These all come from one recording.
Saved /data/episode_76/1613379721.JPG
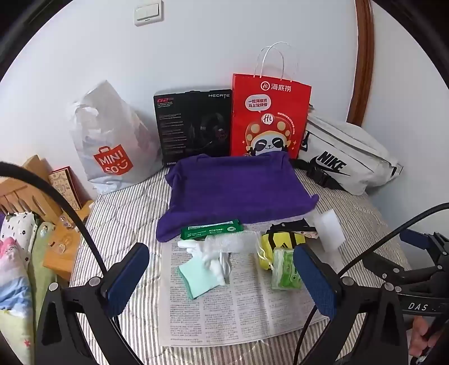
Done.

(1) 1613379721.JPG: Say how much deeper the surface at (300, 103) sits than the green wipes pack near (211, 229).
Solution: About 65 millimeters
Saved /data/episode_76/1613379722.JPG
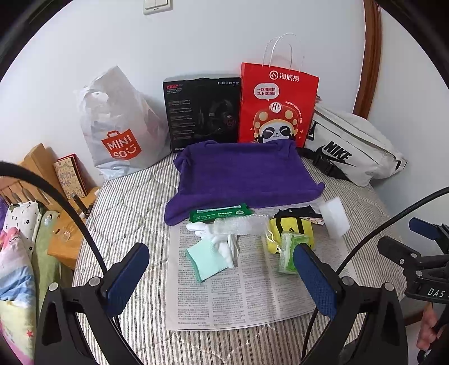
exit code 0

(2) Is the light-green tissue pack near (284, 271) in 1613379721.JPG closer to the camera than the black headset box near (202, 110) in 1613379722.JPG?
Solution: Yes
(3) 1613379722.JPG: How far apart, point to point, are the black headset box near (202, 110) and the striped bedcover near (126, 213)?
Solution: About 339 millimeters
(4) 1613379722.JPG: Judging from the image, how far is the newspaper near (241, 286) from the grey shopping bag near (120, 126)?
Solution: About 418 millimeters
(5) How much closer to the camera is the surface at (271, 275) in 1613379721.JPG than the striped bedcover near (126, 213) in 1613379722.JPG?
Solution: 86 millimeters
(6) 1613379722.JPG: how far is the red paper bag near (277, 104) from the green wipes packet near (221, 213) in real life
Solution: About 349 millimeters
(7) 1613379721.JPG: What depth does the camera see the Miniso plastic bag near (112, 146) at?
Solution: About 335 millimeters
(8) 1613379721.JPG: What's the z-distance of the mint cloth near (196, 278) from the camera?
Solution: About 274 millimeters
